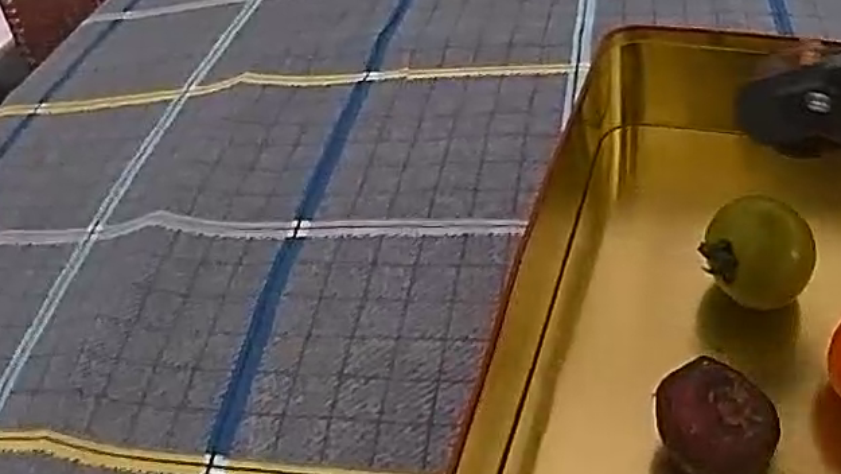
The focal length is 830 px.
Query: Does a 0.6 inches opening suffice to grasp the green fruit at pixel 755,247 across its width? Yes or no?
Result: no
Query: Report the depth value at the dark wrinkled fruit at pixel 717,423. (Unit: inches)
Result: 8.2
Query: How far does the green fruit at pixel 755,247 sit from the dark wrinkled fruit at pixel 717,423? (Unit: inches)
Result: 2.5
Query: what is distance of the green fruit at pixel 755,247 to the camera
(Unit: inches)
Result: 9.7
